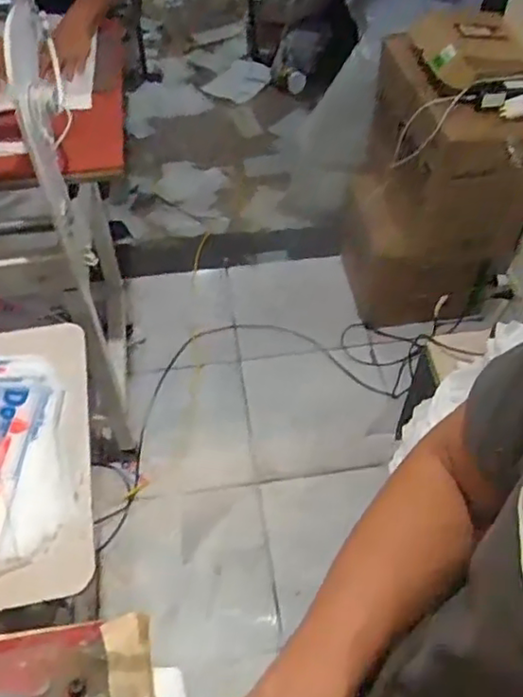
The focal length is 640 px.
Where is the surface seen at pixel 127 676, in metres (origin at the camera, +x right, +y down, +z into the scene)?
(-0.110, 0.268, 0.532)

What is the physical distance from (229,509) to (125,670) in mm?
1040

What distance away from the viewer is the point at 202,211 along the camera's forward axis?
2366mm

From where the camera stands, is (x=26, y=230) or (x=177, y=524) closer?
(x=26, y=230)

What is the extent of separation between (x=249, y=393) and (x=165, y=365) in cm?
24.7

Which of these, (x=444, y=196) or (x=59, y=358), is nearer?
(x=59, y=358)

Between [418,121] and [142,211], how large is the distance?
1125 mm

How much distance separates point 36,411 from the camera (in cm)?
83.5

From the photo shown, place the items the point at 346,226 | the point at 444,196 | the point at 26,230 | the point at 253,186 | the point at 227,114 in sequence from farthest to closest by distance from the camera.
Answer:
the point at 227,114
the point at 253,186
the point at 346,226
the point at 444,196
the point at 26,230

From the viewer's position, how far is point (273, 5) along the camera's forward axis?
234.8 centimetres

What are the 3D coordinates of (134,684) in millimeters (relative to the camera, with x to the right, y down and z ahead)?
(-104, 275, 531)

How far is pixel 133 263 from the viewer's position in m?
2.033

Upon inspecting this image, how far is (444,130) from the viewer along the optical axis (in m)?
1.442

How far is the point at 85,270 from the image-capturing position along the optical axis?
1.153m

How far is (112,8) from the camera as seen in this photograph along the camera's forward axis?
92.76 inches

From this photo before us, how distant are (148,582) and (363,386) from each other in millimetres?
743

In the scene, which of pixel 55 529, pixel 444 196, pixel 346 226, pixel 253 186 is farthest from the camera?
pixel 253 186

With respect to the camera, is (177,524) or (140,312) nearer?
(177,524)

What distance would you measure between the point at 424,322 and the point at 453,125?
2.005 feet

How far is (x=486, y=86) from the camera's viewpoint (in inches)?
56.28

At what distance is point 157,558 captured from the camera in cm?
148.1

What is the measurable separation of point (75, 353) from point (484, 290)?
1214 mm

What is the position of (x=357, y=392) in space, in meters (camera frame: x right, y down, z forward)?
(0.263, 0.118, 1.749)
